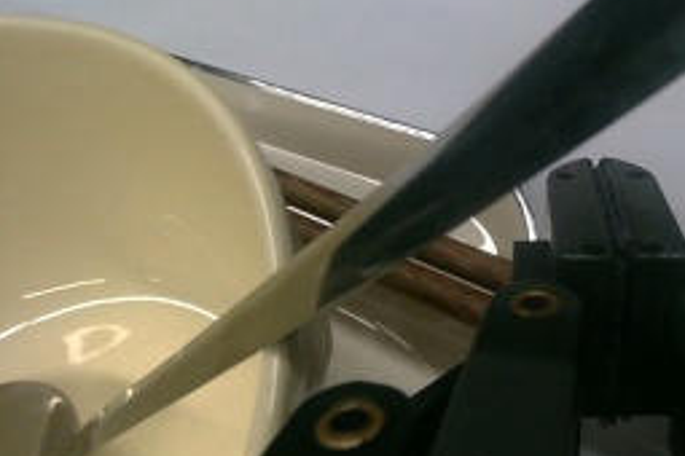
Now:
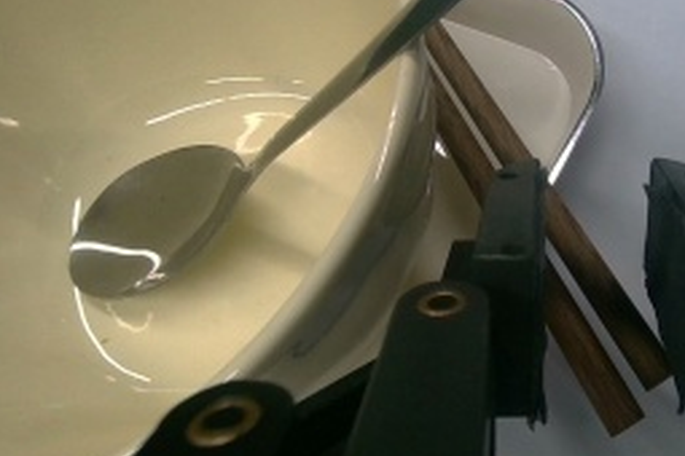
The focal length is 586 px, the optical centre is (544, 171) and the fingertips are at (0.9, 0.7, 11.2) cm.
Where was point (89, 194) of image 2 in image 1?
out of view
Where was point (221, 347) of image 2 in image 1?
out of view
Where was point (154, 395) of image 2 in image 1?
out of view
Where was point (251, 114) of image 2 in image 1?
[78, 331]
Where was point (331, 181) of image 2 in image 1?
[206, 406]
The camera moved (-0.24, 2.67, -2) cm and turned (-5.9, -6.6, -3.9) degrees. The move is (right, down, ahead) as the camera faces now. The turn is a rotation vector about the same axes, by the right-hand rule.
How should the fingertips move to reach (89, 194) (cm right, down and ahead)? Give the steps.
Same point in image 1: out of view, so can't triangulate
Estimated depth ≈ 14.0 cm
Right of the camera = (x − centre x) × depth / focal length = (89 − 544) × 14.0 / 586 = -10.9 cm
Down from the camera = (y − centre y) × depth / focal length = (194 − 171) × 14.0 / 586 = 0.5 cm
From the fingertips = (right, down, depth) − fingertips = (-10.9, 0.5, 14.0) − (0.9, 0.7, 11.2) = (-11.8, -0.2, 2.8) cm
Between the fingers? no
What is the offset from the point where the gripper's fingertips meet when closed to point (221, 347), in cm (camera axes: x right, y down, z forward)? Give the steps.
Same point in image 1: out of view, so can't triangulate
Estimated depth ≈ 12.5 cm
Right of the camera = (x − centre x) × depth / focal length = (221 − 544) × 12.5 / 586 = -6.9 cm
Down from the camera = (y − centre y) × depth / focal length = (347 − 171) × 12.5 / 586 = 3.8 cm
From the fingertips = (right, down, depth) − fingertips = (-6.9, 3.8, 12.5) − (0.9, 0.7, 11.2) = (-7.8, 3.1, 1.3) cm
Between the fingers? no
